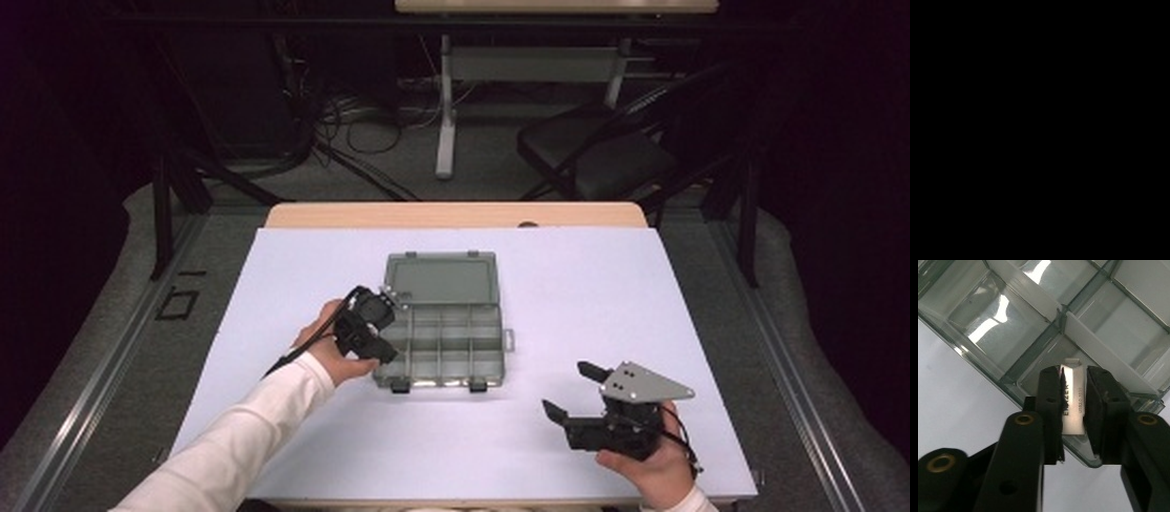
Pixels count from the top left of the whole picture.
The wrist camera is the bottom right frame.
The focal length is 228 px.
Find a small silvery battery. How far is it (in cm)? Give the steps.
Pixel: (1075, 402)
Opposite edges: (1073, 368), (1073, 434)
Size in pixels = 434 − 368 = 66 px
True size ≈ 2.8 cm
Depth = focal length × true size / size in pixels = 228 × 2.8 / 66 = 9.7 cm
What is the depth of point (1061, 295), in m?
0.150
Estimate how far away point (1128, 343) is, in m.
0.151
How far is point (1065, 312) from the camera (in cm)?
11.1
